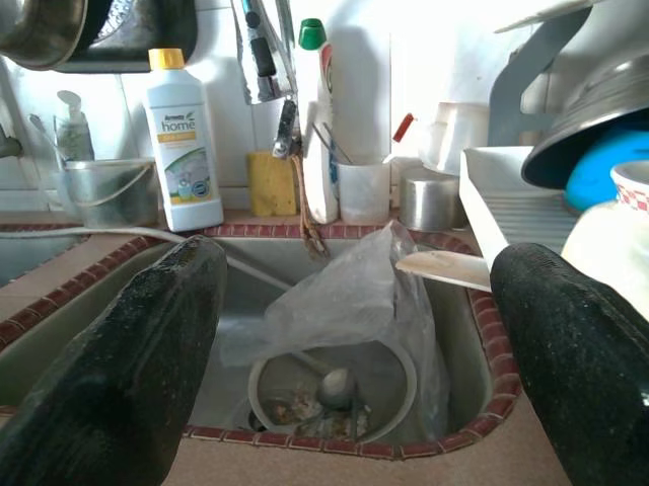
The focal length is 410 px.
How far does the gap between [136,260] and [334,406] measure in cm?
30.3

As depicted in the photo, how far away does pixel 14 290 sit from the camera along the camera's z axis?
41.7 cm

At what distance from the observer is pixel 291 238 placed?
537 mm

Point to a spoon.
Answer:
(333, 385)

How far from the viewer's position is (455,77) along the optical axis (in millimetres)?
508

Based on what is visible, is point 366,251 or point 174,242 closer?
point 366,251

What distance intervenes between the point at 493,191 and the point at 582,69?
7.15 inches

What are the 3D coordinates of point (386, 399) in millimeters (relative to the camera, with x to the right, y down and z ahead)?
(65, 167, 419)

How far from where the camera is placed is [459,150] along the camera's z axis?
47.2cm

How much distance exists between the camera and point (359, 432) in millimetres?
391

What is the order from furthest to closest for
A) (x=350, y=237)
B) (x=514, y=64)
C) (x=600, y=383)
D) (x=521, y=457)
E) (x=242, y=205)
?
(x=242, y=205) → (x=350, y=237) → (x=514, y=64) → (x=521, y=457) → (x=600, y=383)

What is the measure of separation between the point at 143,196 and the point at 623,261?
52.7 cm

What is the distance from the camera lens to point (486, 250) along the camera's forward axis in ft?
1.023

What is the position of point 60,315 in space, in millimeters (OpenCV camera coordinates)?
(-260, 77, 400)

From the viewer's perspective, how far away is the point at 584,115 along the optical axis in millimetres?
321

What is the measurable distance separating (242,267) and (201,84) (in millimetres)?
237

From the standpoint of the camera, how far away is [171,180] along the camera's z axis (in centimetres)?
51.9
